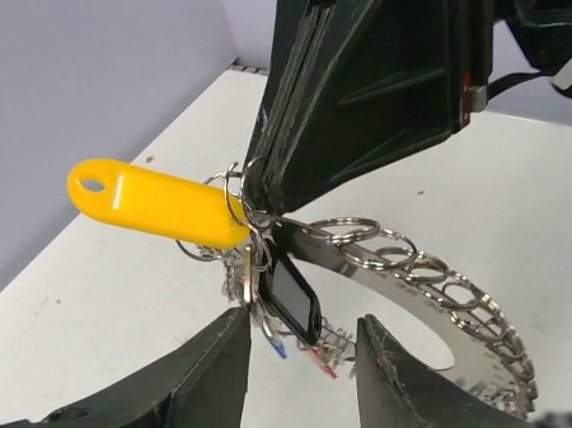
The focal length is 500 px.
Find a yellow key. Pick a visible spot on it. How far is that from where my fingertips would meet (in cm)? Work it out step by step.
Where the fingertips would meet: at (300, 322), depth ≈ 14.9 cm
Yellow key: at (121, 194), depth ≈ 13.4 cm
Forward = object depth - fingertip depth = 13.4 - 14.9 = -1.5 cm
Right of the fingertips ≈ -4.8 cm
Down from the fingertips ≈ -3.6 cm
Total distance = √(forward² + right² + down²) = √((-1.5)² + (-4.8)² + (-3.6)²) = 6.2 cm
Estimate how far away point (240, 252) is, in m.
0.152
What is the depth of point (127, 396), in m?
0.083
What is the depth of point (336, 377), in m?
0.516
